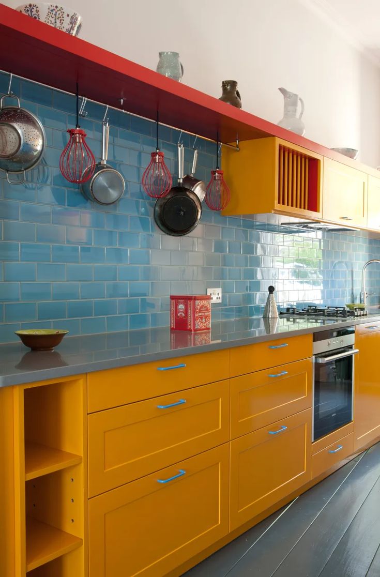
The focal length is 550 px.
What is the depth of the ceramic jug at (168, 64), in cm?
260.5
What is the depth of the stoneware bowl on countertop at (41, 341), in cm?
191.4
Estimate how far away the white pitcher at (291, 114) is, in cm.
360.9
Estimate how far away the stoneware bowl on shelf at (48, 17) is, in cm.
200.6
